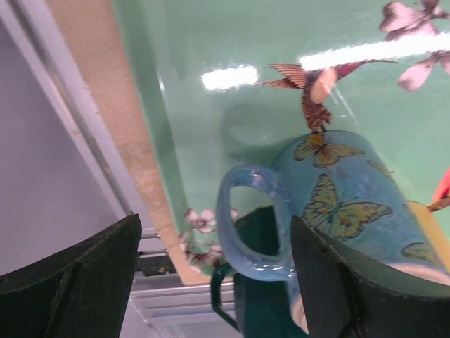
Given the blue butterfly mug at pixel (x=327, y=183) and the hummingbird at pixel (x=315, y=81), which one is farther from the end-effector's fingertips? The hummingbird
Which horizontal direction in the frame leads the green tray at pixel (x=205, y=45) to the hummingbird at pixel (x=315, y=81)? Right
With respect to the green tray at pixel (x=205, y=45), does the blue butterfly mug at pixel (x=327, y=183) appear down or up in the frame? Down
